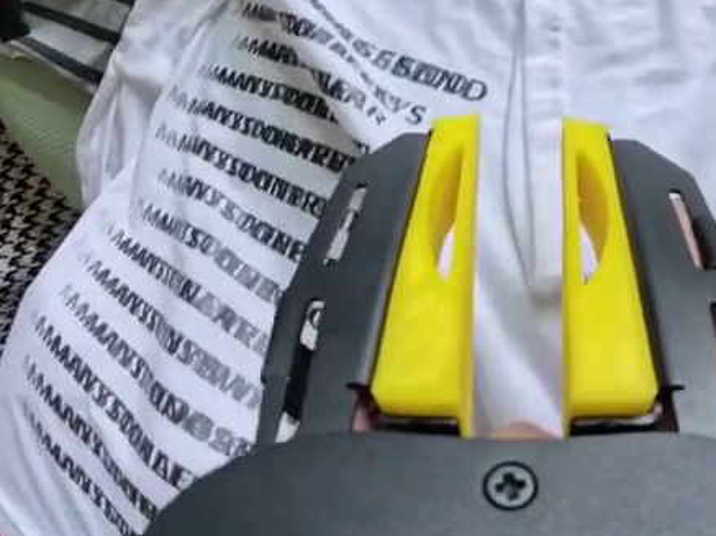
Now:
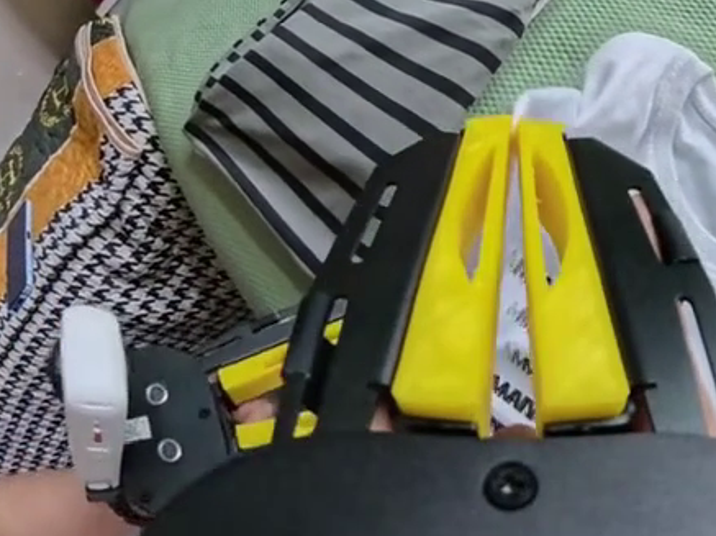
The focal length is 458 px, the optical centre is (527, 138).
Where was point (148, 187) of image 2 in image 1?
out of view
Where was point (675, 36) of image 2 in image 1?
out of view
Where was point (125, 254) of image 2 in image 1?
out of view
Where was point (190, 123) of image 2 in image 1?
out of view
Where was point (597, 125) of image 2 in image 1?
out of view
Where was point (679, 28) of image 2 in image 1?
out of view
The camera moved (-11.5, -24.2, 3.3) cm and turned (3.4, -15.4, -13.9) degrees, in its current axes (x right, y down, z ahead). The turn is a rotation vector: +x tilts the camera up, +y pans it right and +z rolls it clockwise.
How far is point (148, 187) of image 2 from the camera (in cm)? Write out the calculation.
Same point in image 1: out of view, so can't triangulate
Depth ≈ 53.8 cm
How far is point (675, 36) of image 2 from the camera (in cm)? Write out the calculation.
Same point in image 1: out of view, so can't triangulate
Depth ≈ 40.4 cm
